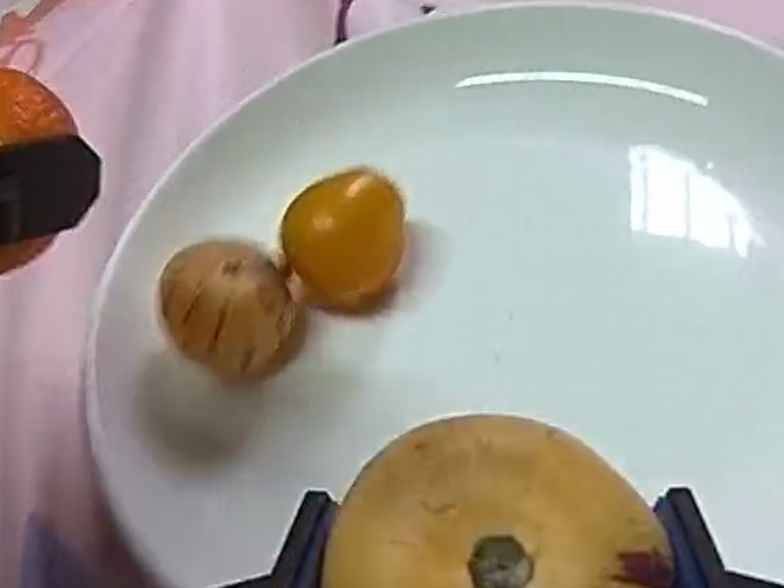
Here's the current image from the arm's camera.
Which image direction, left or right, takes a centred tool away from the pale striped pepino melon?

right

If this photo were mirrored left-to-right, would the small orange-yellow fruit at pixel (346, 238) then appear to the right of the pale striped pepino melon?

no

